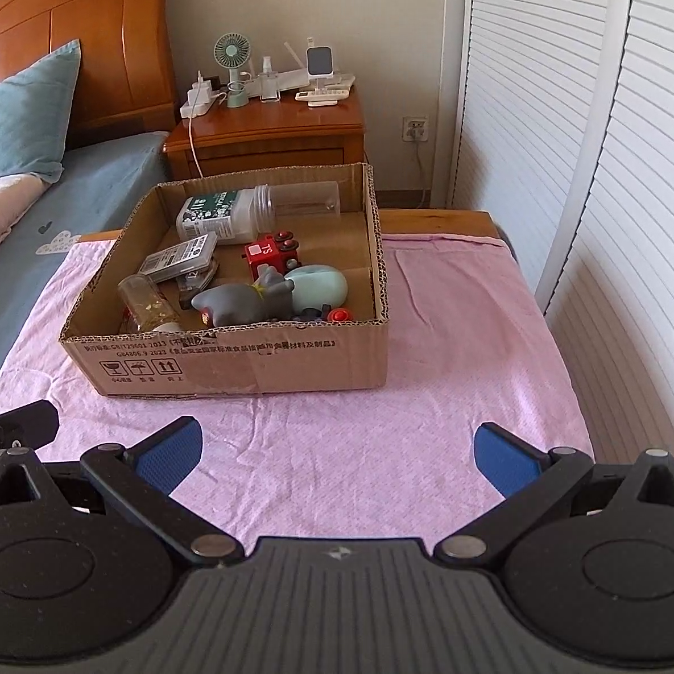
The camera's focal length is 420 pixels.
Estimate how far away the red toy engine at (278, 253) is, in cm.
37.9
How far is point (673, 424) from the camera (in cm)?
36.8
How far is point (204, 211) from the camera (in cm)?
41.7
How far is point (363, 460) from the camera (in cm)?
28.9
